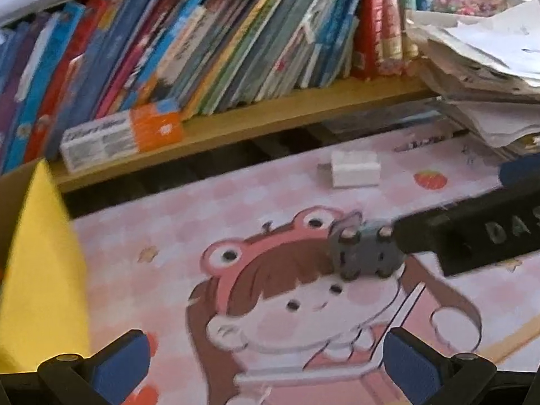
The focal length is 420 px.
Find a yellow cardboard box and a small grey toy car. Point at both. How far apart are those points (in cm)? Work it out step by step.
Yellow cardboard box: pixel (3, 210), depth ≈ 31.8 cm
Small grey toy car: pixel (363, 248), depth ≈ 31.3 cm
Offset in the image plane ≈ 31.3 cm
Depth offset = 31.8 − 31.3 = 0.5 cm
Total distance = √(offset in the image plane² + depth offset²) = √(31.3² + 0.5²) = 31.3 cm
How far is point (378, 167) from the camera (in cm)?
42.1
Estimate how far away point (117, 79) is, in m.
0.464
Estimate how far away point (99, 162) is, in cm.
46.1
